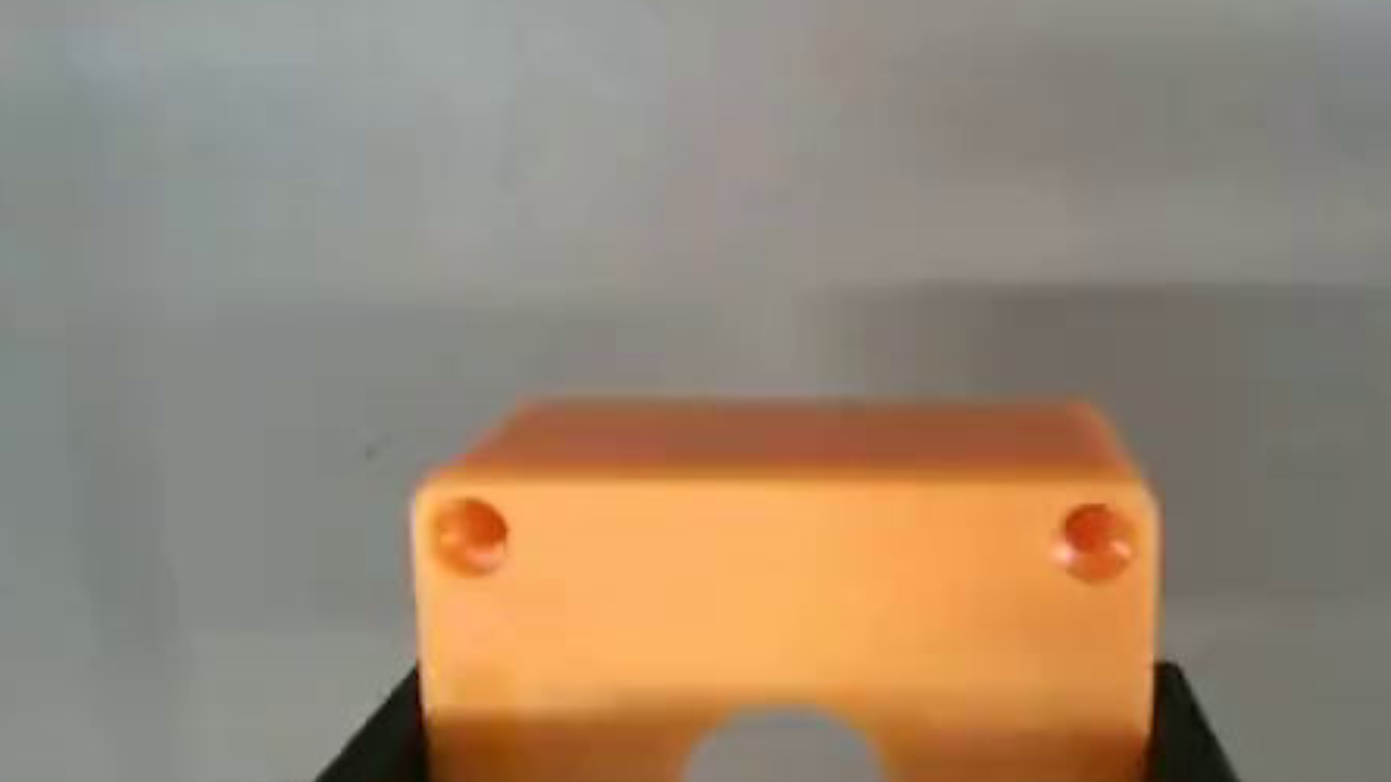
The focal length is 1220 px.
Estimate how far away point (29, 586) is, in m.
0.289
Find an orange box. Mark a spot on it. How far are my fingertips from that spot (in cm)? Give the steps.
Where the fingertips would meet: at (807, 689), depth ≈ 15.6 cm
Orange box: at (639, 573), depth ≈ 12.2 cm
Forward = object depth − fingertip depth = 12.2 − 15.6 = -3.4 cm
Right of the fingertips ≈ -1.5 cm
Down from the fingertips ≈ -2.3 cm
Distance = √(forward² + right² + down²) = √((-3.4)² + (-1.5)² + (-2.3)²) = 4.4 cm
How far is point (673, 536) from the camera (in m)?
0.122
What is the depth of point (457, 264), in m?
0.274
